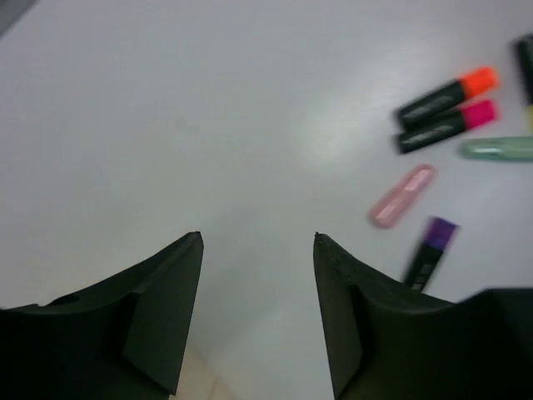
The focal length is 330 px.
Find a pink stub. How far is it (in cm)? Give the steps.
Position in the image: (387, 212)
Edges: (376, 224), (430, 165)
Span in the image = √((430 − 376)² + (224 − 165)²) = 80 px
Real span ≈ 9.0 cm
Distance = focal length × real span ÷ span in the image = 330 × 9.0 ÷ 80 = 37.1 cm
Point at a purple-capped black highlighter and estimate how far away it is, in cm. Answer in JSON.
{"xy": [439, 232], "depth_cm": 36.4}
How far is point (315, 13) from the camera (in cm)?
36.0
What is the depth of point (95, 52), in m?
0.375
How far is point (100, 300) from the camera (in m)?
0.075
